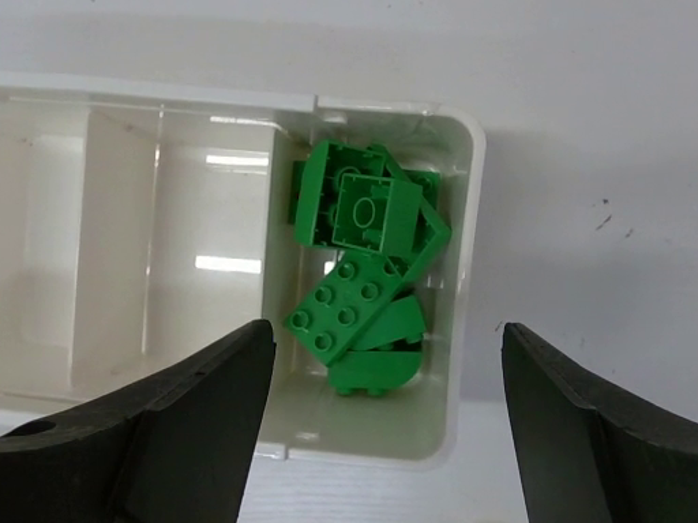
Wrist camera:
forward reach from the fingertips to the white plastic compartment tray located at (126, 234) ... 10.6 cm.
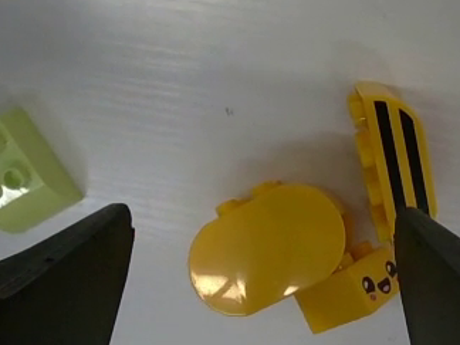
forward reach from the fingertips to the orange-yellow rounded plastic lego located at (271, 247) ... 2.4 cm.
